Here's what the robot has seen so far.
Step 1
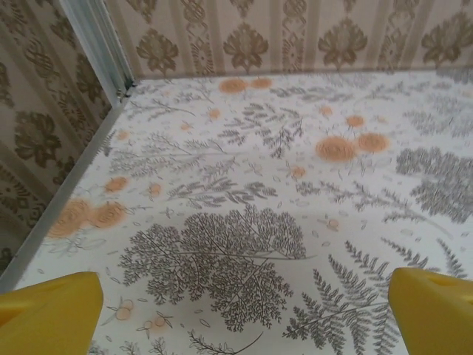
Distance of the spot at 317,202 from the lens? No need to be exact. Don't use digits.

Two hundred sixty-six millimetres.

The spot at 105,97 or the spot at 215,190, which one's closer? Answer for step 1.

The spot at 215,190.

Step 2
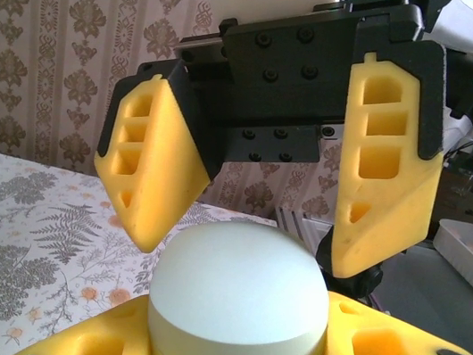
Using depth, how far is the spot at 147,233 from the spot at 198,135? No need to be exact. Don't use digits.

Fifty-seven millimetres.

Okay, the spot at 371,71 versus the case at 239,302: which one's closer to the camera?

The case at 239,302.

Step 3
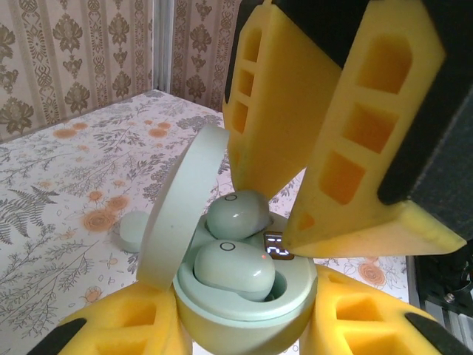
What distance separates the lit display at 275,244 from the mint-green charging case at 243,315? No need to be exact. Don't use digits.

Twenty-nine millimetres.

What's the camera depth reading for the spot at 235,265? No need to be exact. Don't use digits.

Seventy millimetres.

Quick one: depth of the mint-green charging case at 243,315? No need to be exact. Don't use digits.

Sixty-two millimetres.

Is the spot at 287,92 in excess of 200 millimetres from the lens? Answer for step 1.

Yep.

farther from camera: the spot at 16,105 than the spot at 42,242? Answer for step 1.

Yep.

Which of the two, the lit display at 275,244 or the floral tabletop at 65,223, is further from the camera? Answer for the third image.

The floral tabletop.

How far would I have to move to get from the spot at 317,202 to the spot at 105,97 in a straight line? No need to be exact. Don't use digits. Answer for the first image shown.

Three hundred ninety-three millimetres.

